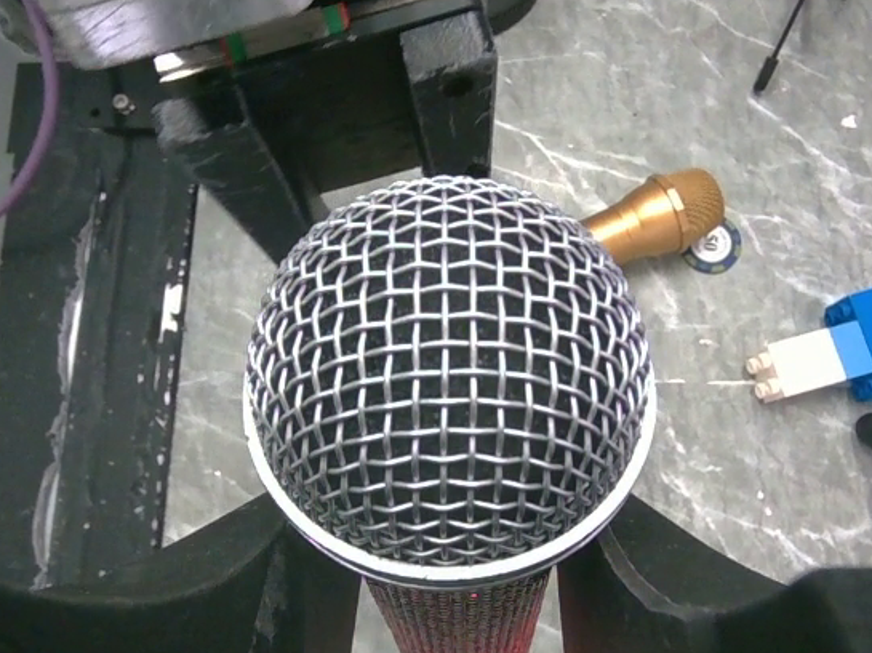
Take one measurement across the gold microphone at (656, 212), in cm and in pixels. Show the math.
True span: about 4.7 cm
Edge pixels: (638, 186), (682, 251)
Span in pixels = sqrt((682 - 638)^2 + (251 - 186)^2) = 78 px
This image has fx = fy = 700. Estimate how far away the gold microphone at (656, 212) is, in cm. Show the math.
Distance from the camera = focal length * true span / span in pixels = 700 * 4.7 / 78 = 42.2 cm
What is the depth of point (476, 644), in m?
0.119
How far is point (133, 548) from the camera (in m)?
0.413
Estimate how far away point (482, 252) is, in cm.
7.9
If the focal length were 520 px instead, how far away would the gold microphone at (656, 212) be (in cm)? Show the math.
Distance from the camera = focal length * true span / span in pixels = 520 * 4.7 / 78 = 31.3 cm
